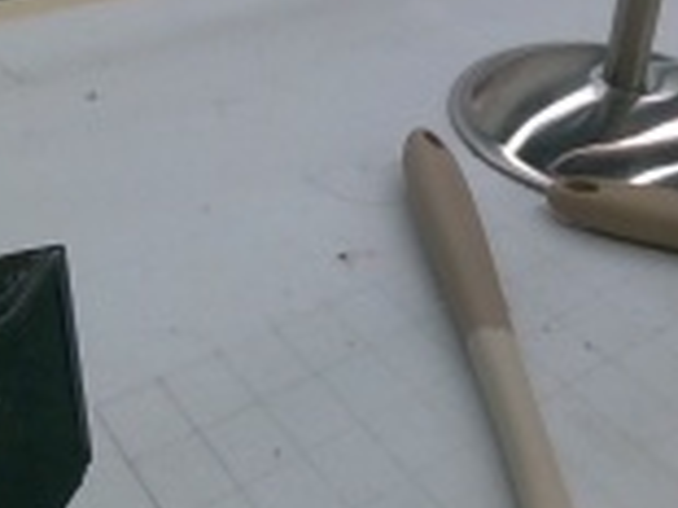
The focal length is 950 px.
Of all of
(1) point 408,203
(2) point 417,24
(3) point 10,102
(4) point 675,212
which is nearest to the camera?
(4) point 675,212

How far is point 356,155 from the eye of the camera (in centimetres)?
38.5

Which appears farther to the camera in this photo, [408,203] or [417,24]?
[417,24]

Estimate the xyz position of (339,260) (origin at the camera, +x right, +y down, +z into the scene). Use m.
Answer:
(0.001, 0.002, 0.331)

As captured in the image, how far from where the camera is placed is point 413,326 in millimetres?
304

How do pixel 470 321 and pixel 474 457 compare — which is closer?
pixel 474 457

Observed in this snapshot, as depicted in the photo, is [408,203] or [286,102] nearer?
[408,203]

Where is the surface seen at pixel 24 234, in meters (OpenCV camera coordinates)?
(-0.108, -0.007, 0.341)

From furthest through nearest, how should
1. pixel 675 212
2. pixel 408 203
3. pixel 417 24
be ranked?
pixel 417 24 > pixel 408 203 > pixel 675 212

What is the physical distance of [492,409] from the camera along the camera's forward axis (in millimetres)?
268

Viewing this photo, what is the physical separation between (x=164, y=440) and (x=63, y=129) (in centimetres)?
17.6

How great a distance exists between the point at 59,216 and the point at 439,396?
6.15 inches

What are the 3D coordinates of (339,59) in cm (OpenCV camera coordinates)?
(0.1, -9.3, 45.3)

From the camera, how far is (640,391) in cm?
28.2

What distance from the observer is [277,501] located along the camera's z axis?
251 mm

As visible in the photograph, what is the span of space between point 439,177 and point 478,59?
130 mm

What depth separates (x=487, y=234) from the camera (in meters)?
0.344

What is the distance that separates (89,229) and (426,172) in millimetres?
120

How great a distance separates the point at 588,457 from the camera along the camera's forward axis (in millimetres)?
261

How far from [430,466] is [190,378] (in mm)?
76

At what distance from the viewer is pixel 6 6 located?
49.1 cm

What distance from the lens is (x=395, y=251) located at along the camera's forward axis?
33.6 cm

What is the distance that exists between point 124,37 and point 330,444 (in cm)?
27.3
